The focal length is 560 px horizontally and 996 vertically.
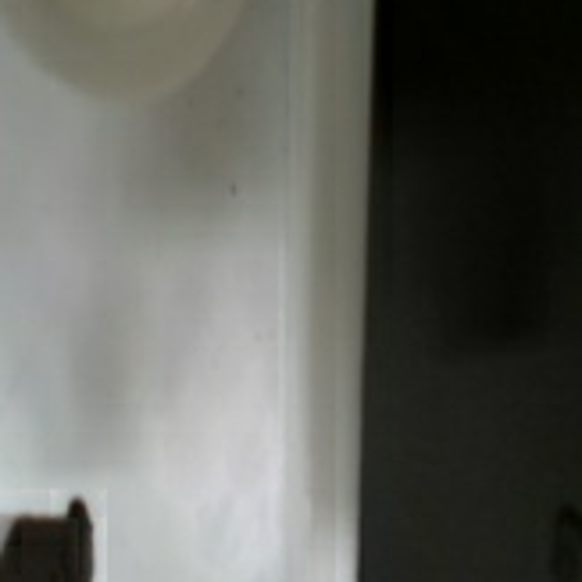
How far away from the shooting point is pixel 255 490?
4.20 inches

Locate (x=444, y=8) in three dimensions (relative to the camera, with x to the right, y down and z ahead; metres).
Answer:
(0.025, -0.026, 0.090)

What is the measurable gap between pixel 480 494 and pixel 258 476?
0.044 m

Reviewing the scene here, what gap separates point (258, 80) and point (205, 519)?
0.048 m

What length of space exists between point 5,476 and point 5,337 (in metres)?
0.016

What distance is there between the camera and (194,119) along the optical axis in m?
0.091

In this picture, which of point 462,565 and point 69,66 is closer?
point 69,66

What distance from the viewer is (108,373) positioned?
99mm

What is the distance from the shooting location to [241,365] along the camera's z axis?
0.101m

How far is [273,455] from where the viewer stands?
105mm

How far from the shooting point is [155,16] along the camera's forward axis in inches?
3.39

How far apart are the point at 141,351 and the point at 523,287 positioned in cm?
6.9

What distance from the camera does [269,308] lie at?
0.098m

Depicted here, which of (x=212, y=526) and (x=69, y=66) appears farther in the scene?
(x=212, y=526)

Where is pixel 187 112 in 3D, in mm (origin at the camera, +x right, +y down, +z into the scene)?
(-17, -16, 90)

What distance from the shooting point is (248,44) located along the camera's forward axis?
8.9cm

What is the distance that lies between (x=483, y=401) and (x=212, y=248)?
5.4 cm

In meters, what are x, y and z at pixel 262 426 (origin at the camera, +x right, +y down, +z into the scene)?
(-0.005, 0.014, 0.104)

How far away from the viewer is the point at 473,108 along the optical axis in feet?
0.312
